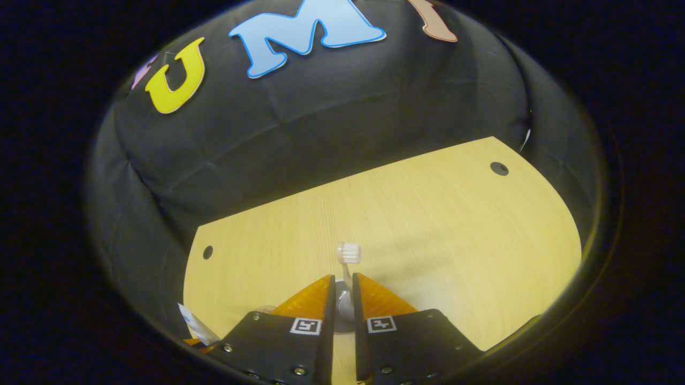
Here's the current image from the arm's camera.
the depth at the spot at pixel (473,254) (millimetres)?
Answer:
211
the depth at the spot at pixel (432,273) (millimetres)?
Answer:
220
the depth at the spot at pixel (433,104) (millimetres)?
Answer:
384
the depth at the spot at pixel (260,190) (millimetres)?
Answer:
540
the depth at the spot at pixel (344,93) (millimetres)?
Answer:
355
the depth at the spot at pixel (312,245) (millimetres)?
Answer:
326
